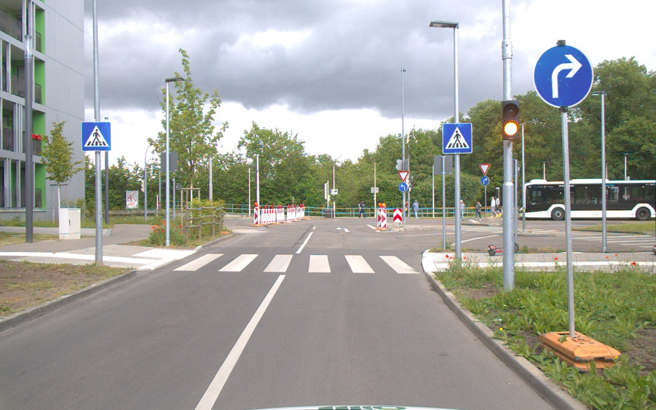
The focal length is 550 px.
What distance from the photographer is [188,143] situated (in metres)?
21.8

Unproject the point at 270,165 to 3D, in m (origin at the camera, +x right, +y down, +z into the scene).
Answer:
(-7.68, -4.17, 67.75)

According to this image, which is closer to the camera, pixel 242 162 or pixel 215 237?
pixel 215 237

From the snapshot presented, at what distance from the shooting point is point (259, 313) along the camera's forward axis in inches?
302

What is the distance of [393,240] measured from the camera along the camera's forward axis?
23.5 meters

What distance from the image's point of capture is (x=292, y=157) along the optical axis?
6731cm

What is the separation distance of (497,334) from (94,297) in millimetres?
6286

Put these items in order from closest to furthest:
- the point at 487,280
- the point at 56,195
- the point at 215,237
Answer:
the point at 487,280
the point at 215,237
the point at 56,195

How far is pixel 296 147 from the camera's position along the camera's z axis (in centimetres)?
6643

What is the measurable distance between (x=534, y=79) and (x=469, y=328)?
3092mm

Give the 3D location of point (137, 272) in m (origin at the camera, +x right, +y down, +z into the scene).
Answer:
(-3.93, 1.36, 11.06)

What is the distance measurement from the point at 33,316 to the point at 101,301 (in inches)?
59.9

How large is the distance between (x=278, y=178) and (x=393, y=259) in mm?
53165

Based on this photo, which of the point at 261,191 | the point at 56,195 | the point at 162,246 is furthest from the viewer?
the point at 261,191

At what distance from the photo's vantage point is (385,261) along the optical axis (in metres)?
14.7

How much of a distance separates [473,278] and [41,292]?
713cm

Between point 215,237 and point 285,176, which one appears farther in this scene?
point 285,176

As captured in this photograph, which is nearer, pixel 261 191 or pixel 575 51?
pixel 575 51

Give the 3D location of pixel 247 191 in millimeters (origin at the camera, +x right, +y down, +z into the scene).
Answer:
(-10517, -1163, 67329)

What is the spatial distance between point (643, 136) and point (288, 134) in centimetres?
4251

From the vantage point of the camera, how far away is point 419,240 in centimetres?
2312

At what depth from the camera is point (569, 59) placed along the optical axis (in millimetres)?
5357

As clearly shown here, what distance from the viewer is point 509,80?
351 inches
